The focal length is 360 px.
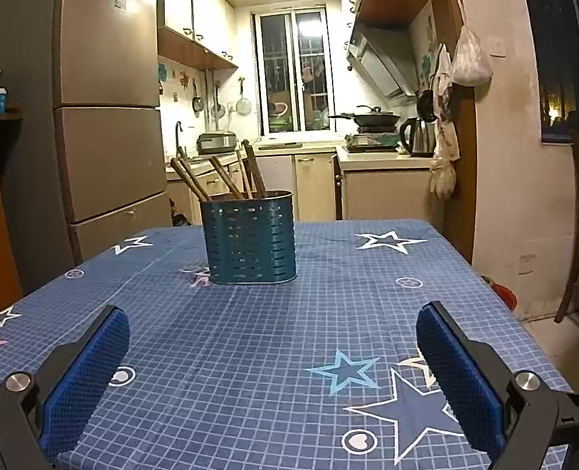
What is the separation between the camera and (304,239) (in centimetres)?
78.9

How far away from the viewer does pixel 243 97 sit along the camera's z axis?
344.1cm

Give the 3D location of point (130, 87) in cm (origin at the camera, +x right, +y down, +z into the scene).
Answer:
(-56.8, -52.1, 111.4)

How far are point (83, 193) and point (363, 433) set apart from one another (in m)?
0.998

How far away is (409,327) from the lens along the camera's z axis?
1.352 ft

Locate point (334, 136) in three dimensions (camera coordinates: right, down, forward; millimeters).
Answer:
(459, -979, 3493)

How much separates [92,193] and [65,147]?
0.177 metres

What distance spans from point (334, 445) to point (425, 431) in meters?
0.076

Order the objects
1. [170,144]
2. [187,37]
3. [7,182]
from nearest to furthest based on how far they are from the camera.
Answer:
[7,182], [187,37], [170,144]

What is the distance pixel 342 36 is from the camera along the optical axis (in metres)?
3.214

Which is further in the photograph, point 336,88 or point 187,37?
point 336,88

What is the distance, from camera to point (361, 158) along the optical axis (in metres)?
1.804

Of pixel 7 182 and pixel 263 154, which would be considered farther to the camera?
pixel 263 154

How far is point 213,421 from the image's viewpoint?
0.281 m

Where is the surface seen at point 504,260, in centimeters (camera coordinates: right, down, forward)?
(99.8, 14.0, 145.8)

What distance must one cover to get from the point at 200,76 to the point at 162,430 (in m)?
3.507

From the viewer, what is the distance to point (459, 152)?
1399 mm

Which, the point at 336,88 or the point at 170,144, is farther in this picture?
the point at 336,88

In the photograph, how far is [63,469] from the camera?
21.2cm

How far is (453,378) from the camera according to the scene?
8.8 centimetres

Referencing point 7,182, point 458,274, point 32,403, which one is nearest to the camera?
point 32,403

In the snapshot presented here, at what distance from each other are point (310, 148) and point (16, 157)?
2.525 metres
